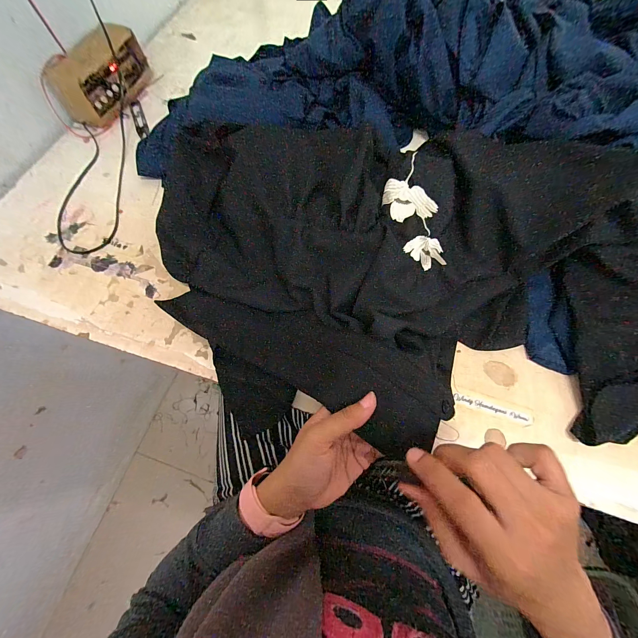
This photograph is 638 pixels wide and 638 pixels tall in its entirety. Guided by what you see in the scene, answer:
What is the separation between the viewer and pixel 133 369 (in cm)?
92.5

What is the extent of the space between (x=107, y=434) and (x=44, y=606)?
1.584ft

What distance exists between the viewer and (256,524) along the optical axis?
0.823ft

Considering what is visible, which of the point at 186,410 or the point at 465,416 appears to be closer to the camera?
the point at 465,416

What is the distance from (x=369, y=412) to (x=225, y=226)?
1.026 ft

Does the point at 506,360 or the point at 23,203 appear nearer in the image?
the point at 506,360

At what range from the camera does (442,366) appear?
0.320 meters

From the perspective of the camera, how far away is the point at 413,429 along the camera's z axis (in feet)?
0.834

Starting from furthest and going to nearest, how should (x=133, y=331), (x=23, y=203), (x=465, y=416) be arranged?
1. (x=23, y=203)
2. (x=133, y=331)
3. (x=465, y=416)

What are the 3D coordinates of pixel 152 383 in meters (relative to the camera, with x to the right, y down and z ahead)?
(-0.608, 0.234, 1.013)

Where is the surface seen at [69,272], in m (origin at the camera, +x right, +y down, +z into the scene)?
(-0.376, -0.069, 0.417)

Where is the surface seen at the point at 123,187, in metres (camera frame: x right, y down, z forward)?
(-0.334, -0.225, 0.473)

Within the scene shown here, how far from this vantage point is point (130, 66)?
54.7cm

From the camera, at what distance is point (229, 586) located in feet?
0.732

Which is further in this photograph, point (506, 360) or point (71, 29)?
point (71, 29)

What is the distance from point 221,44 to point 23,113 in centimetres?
43.8

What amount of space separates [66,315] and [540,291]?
2.126 ft

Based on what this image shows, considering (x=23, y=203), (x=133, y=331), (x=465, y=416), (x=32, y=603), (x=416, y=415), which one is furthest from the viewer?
(x=32, y=603)

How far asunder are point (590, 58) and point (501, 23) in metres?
0.137

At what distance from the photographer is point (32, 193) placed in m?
0.472

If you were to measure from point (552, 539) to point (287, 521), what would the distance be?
0.200 m

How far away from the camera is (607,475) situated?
309 mm

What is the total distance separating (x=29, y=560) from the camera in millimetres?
744
